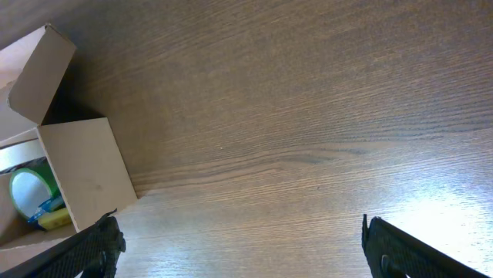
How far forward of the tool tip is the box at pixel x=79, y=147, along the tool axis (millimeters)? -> 207 millimeters along the approach axis.
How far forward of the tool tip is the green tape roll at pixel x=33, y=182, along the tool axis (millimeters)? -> 231 millimeters along the approach axis.
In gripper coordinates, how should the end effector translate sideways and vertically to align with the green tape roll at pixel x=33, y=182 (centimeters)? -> Shift 31.3 centimeters to the left and 14.1 centimeters down.
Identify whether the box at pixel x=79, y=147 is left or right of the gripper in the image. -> Left, judging by the image.
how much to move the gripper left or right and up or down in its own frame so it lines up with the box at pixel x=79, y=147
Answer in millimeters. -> The in-plane displacement from the gripper axis to the box at pixel x=79, y=147 amounts to 210 millimeters to the left and 71 millimeters down.
